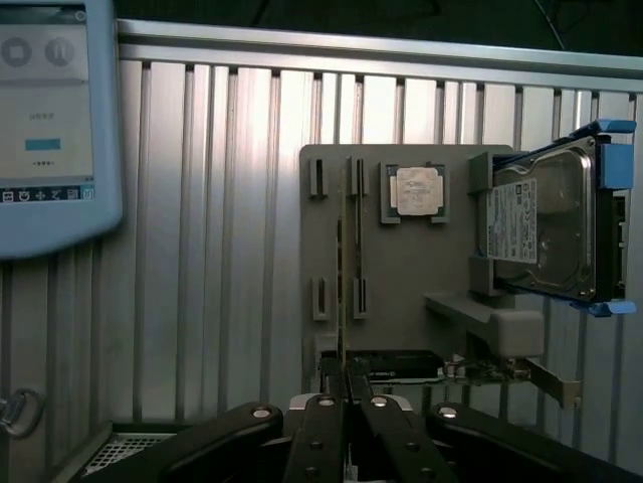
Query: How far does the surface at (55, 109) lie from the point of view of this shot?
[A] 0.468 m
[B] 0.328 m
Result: [B]
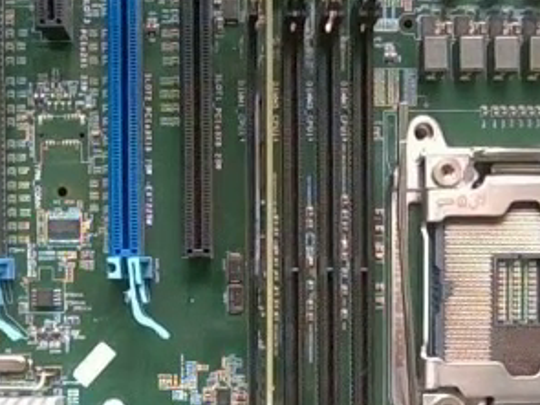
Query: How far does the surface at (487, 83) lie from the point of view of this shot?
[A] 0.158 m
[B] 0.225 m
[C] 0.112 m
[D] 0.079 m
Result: [B]
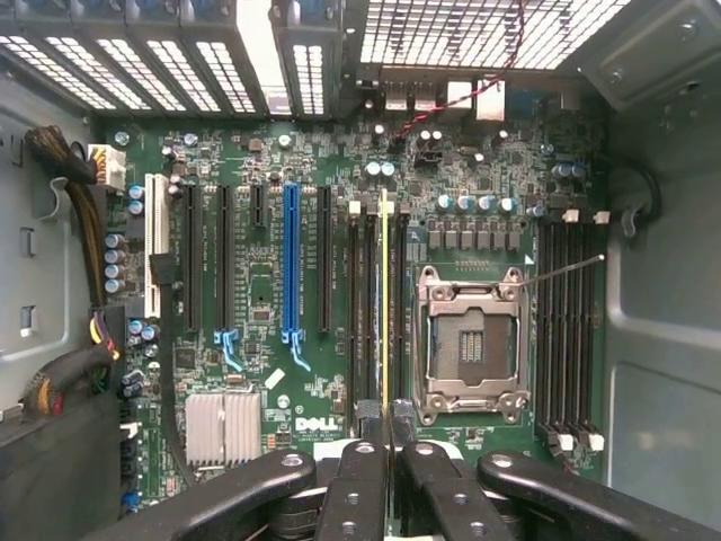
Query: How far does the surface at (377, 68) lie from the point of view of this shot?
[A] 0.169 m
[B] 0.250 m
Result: [B]
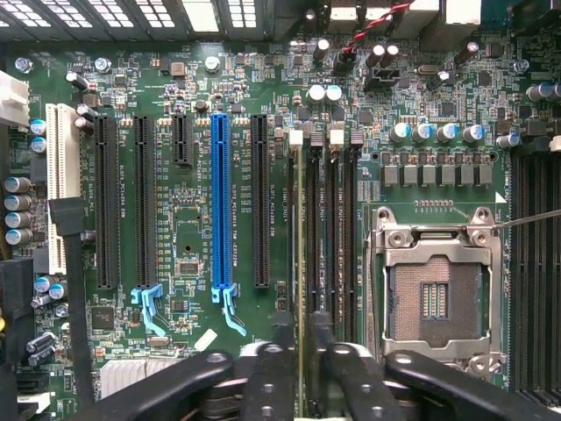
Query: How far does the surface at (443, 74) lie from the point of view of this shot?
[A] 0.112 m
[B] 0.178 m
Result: [B]
